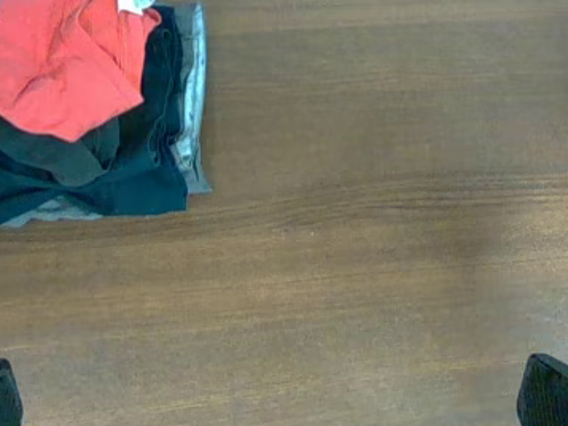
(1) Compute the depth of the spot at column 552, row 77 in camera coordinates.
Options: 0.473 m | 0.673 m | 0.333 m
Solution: 0.673 m
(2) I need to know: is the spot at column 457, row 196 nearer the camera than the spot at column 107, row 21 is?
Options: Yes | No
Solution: No
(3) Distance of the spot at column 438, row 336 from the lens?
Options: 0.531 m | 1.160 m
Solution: 0.531 m
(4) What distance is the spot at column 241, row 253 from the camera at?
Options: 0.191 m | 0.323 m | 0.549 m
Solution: 0.549 m
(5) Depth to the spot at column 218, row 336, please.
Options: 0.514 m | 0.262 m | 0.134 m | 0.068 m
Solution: 0.514 m
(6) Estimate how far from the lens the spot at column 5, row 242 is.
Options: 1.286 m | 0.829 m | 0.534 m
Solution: 0.534 m
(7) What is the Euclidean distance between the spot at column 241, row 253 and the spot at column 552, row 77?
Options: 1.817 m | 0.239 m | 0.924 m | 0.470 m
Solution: 0.470 m
